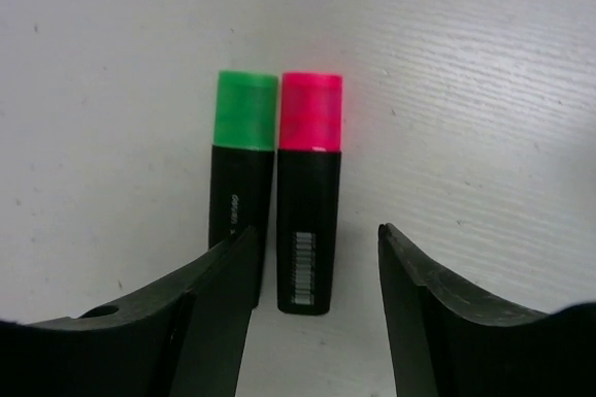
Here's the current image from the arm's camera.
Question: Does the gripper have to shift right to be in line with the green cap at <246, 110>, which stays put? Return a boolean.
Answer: false

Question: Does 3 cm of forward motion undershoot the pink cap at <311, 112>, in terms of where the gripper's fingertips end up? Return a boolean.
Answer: true

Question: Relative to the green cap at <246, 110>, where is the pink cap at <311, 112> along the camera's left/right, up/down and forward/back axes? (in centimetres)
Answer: 2.7 cm to the right, 0.2 cm down and 0.5 cm back

